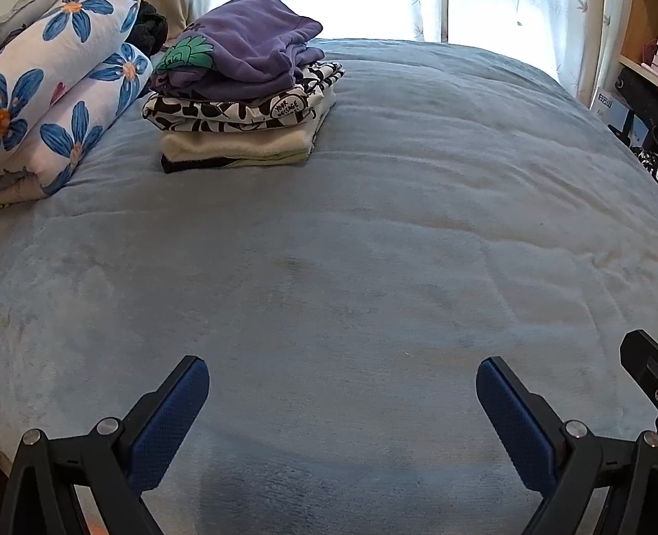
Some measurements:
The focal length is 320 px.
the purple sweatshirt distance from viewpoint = 434 millimeters
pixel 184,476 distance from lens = 181 millimeters
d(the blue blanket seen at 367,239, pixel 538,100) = 820 millimeters
